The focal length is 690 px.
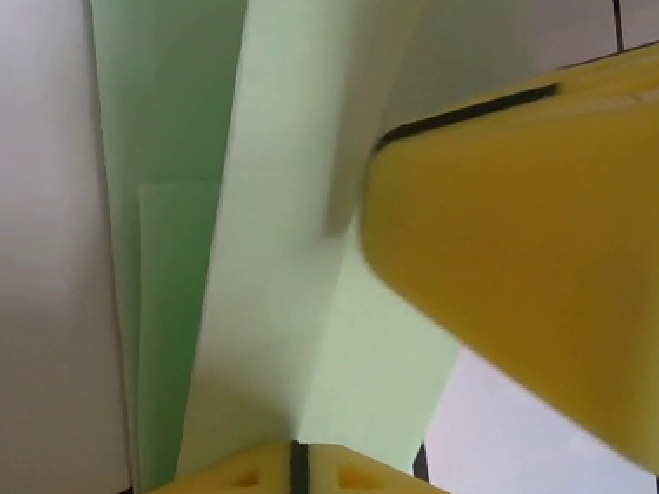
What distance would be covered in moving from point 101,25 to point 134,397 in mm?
45

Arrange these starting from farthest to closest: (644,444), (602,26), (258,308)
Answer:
(602,26) → (258,308) → (644,444)

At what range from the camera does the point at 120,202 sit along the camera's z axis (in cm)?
8.1

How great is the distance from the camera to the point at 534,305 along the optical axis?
0.067 m

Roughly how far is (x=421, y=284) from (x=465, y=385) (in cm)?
6.2

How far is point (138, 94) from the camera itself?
0.270ft

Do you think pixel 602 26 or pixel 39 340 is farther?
pixel 602 26

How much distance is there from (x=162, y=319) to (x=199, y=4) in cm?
4.1

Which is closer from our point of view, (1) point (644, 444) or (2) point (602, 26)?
(1) point (644, 444)

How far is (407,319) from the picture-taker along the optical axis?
0.111 metres

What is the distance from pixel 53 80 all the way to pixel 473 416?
97 mm

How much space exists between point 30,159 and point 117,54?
1.7cm

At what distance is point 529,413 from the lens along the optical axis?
14.8cm

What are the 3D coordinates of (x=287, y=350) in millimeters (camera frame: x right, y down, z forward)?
(-5, 13, 90)

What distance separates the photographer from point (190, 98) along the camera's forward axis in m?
0.088

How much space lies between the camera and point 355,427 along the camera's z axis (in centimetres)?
10.7

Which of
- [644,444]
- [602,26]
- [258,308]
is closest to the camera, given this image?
[644,444]

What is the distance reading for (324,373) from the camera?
10.0 cm

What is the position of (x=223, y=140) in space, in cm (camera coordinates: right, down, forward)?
(-1.4, -1.4, 9.1)

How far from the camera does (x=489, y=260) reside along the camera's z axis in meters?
0.069

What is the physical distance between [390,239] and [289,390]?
0.089 feet

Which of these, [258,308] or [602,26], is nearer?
[258,308]

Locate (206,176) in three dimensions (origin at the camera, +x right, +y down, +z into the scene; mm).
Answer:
(-16, -9, 89)
